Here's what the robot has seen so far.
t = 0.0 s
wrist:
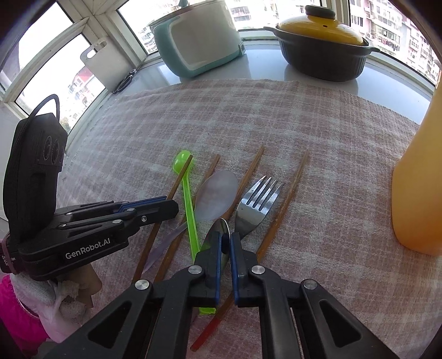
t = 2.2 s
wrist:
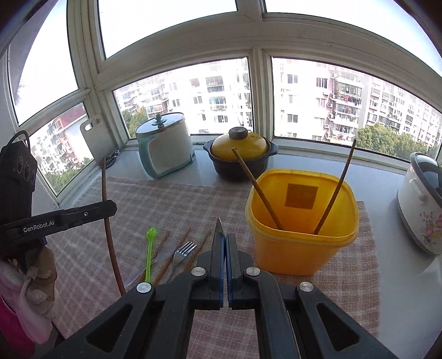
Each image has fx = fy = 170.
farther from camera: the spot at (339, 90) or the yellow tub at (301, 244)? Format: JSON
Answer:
{"value": "spot at (339, 90)"}
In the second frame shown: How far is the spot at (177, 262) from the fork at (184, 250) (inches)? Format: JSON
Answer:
{"value_in": 1.0}
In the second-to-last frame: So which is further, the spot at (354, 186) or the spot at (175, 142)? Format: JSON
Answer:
{"value": "spot at (175, 142)"}
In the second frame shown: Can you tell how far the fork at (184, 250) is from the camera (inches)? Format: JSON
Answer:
{"value_in": 12.0}
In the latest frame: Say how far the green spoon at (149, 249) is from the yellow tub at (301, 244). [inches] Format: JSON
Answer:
{"value_in": 11.6}
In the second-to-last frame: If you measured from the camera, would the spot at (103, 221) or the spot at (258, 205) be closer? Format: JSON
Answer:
{"value": "spot at (103, 221)"}
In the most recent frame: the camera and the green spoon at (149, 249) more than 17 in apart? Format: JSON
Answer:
{"value": false}
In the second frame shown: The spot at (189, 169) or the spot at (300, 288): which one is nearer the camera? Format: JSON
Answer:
{"value": "spot at (300, 288)"}
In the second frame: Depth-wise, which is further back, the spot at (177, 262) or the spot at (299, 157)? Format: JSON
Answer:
{"value": "spot at (299, 157)"}
